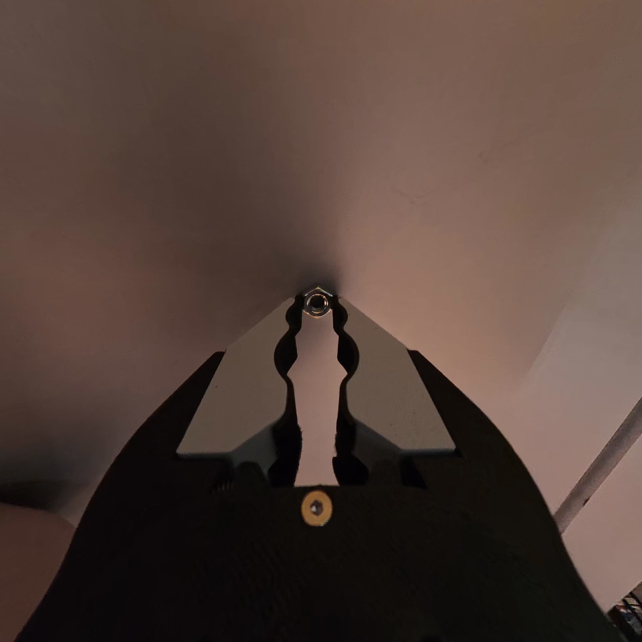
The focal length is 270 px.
Pixel [610, 1] — depth? Tell me briefly.
From the lens, pixel [610, 1] is about 4.4 inches away.
Check whether the distance from the camera to pixel [575, 173] is below 4 inches. True or false?
False
Is pixel [581, 242] farther from the camera than pixel [540, 471], or is it the other way around? Tell me briefly.
Comparing pixel [581, 242] with pixel [540, 471], the object at greater depth is pixel [540, 471].
How far is pixel [190, 55] from me, looking through this camera? Tell me briefly.
From the viewpoint of this photo, pixel [190, 55] is 4.3 inches away.
What depth would a depth sensor at the camera report for pixel [310, 42]? Tell me briefly.
The z-distance from the camera to pixel [310, 42] is 4.4 inches.
Length of the straight line joining pixel [310, 42] and pixel [581, 242]? Tell me briefly.
The straight-line distance between pixel [310, 42] and pixel [581, 242] is 6.7 inches.
